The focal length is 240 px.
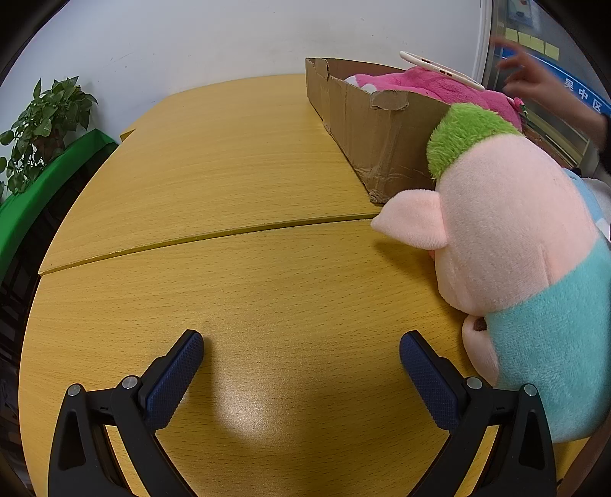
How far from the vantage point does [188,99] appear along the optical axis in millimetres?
454

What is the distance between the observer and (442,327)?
0.123 meters

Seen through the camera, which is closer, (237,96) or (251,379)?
(251,379)

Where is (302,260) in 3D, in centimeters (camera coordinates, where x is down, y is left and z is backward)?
(0.0, 0.0, -15.2)

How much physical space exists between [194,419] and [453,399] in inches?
4.63

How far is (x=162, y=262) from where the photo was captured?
0.493ft

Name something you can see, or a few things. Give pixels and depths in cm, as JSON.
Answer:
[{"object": "cardboard box", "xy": [382, 126], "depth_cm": 13.6}]

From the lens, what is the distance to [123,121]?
60.9cm

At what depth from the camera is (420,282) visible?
14.3cm

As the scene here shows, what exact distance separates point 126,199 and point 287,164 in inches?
7.11

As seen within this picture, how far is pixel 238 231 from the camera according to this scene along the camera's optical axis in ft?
0.551

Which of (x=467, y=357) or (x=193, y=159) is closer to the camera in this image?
(x=467, y=357)

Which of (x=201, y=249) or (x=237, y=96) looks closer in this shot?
(x=201, y=249)

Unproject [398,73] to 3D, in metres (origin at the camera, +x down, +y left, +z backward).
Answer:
(-0.340, -0.176, -0.306)

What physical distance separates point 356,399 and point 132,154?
16.07 inches

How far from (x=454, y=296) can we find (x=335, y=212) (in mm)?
106

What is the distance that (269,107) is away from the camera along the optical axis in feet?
1.127

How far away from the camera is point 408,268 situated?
14.9 centimetres
